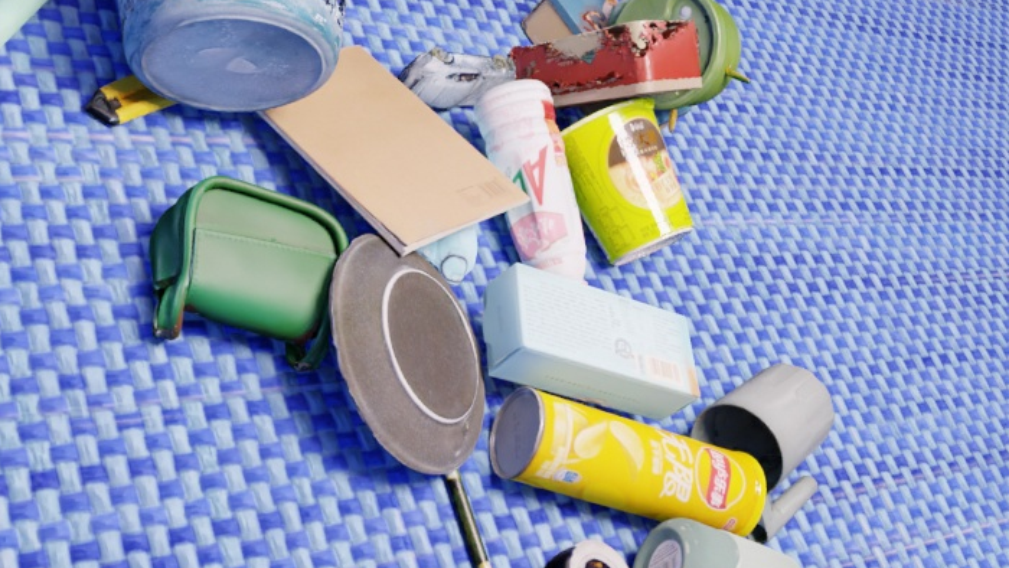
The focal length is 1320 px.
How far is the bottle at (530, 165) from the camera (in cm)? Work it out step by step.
Endpoints: (512, 80), (561, 276)
True size ~ 16.9 cm
Size in the image = sqrt((561 - 512)**2 + (276 - 80)**2) = 202 px
Distance = focal length * true size / size in the image = 1320 * 16.9 / 202 = 110.4 cm
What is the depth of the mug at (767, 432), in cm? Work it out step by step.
Endpoints: (740, 384), (809, 498)
True size ~ 11.2 cm
Size in the image = sqrt((809 - 740)**2 + (498 - 384)**2) = 133 px
Distance = focal length * true size / size in the image = 1320 * 11.2 / 133 = 111.2 cm
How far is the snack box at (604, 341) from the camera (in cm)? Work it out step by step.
Endpoints: (482, 318), (698, 375)
True size ~ 17.3 cm
Size in the image = sqrt((698 - 482)**2 + (375 - 318)**2) = 223 px
Distance = focal length * true size / size in the image = 1320 * 17.3 / 223 = 102.4 cm
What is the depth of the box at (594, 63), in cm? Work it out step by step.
Endpoints: (515, 76), (699, 51)
True size ~ 16.5 cm
Size in the image = sqrt((699 - 515)**2 + (76 - 51)**2) = 186 px
Distance = focal length * true size / size in the image = 1320 * 16.5 / 186 = 117.1 cm
